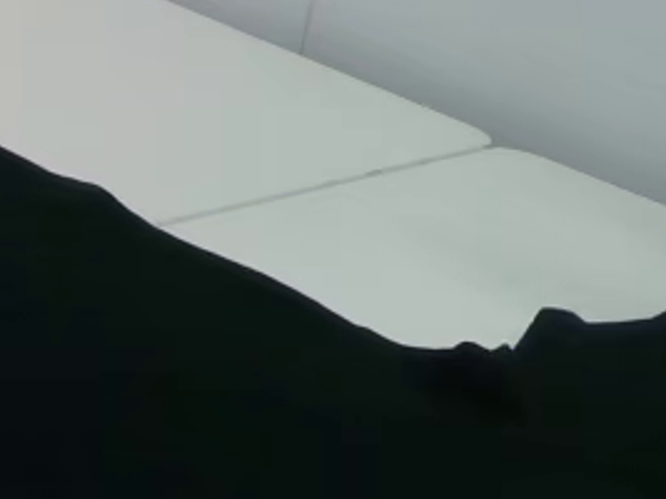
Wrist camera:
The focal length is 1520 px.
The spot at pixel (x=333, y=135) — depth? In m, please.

Around 0.814 m.

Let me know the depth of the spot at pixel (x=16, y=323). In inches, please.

Around 19.8 in.

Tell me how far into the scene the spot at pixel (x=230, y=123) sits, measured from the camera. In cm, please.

Around 78.5 cm.

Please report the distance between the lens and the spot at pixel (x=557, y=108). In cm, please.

Around 89.0 cm.

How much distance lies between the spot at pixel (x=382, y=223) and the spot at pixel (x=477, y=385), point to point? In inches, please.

Around 7.1 in.

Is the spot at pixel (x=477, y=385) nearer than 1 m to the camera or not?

Yes.

